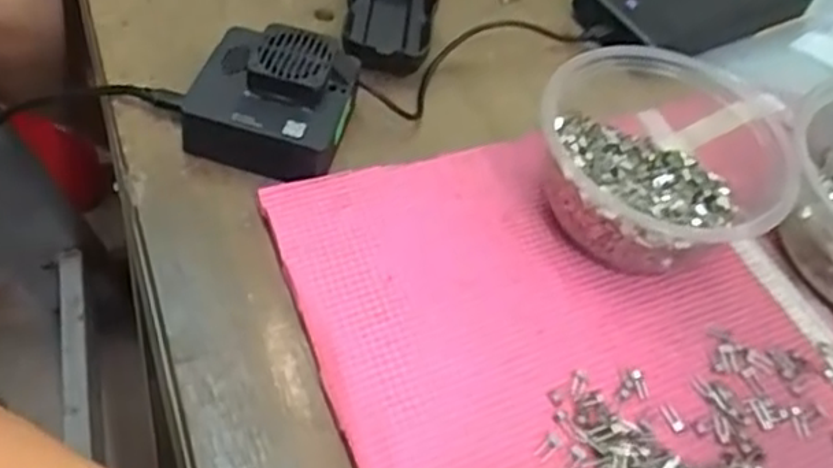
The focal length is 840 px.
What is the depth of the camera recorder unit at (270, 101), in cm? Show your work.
Edges: (180, 101), (355, 101)
True span ≈ 9.1 cm
Span in the image = 355 - 180 = 175 px
Distance = focal length * true span / span in the image = 840 * 9.1 / 175 = 43.7 cm
